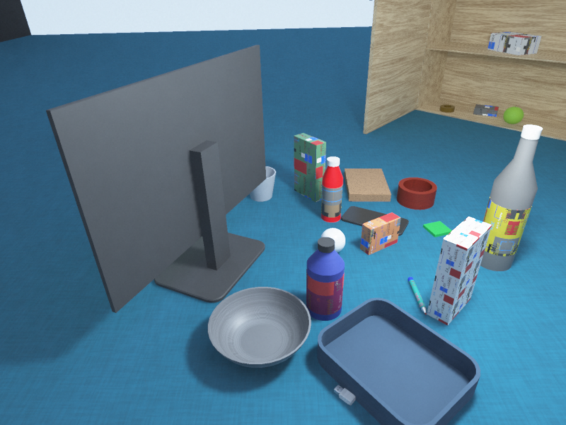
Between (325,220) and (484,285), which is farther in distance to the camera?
(325,220)

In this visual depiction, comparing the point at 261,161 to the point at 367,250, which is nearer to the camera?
the point at 367,250

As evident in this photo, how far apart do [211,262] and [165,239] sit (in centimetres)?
15.7

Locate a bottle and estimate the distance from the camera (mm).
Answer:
(325, 281), 687 mm

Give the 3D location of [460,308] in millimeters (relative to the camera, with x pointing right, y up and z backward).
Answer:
(329, -178, -740)

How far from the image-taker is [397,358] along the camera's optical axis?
657mm

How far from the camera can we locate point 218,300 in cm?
78.2

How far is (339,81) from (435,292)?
1886 mm

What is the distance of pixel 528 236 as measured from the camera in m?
0.950

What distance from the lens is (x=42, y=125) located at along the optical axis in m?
1.772

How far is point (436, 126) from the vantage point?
1.640 metres

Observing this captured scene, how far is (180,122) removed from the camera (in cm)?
69.0

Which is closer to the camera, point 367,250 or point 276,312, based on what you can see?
point 276,312

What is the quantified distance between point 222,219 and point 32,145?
3.790 ft

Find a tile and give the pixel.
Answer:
(437, 229)

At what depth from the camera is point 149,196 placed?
655mm

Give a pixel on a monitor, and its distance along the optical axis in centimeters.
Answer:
(168,176), 68.7 centimeters

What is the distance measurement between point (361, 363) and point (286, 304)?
166 mm

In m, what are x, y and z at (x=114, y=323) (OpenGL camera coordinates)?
(-0.313, -0.206, -0.742)

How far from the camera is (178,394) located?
0.612 metres

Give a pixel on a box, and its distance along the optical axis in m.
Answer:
(458, 269), 0.657 m
